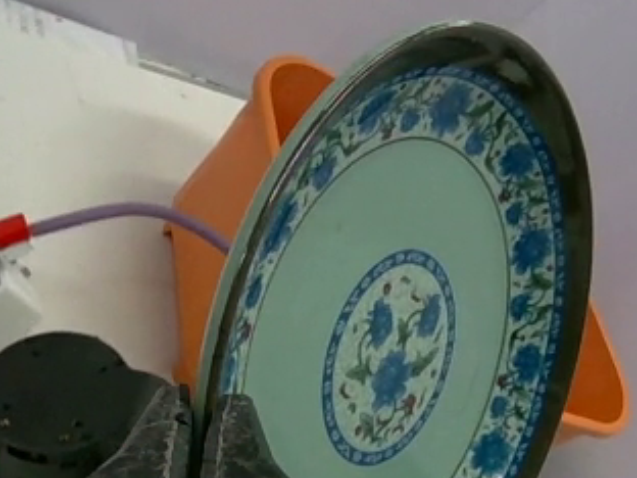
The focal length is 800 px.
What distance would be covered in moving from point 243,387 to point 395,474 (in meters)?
0.073

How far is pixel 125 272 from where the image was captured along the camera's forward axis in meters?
0.614

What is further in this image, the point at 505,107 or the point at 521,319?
the point at 521,319

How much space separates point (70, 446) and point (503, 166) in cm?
16.5

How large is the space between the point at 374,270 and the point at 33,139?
0.509 m

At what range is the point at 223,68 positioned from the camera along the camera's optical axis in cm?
91.0

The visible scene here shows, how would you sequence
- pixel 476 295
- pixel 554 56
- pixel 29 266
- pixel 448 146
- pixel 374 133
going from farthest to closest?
pixel 554 56 > pixel 29 266 > pixel 476 295 > pixel 448 146 > pixel 374 133

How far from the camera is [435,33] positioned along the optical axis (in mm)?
168

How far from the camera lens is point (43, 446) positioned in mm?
259

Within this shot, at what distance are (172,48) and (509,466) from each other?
706 mm

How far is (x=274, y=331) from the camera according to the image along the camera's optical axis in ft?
0.536

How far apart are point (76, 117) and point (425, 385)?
1.777ft

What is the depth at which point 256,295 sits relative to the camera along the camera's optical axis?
0.154m

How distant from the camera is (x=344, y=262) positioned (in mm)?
177

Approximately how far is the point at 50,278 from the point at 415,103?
439 mm

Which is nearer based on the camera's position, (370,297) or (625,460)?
(370,297)

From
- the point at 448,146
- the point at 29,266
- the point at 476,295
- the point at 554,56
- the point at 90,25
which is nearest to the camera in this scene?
the point at 448,146

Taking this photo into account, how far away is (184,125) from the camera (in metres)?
0.778

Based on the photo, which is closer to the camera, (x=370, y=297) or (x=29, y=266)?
(x=370, y=297)

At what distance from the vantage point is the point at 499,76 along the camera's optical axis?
0.629ft

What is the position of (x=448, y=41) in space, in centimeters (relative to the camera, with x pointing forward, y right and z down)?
(17.4, 2.6, -4.0)

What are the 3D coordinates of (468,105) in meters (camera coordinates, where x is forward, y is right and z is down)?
(0.193, 0.034, -0.030)

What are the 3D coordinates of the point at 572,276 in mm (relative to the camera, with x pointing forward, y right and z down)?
(236, 72, 11)
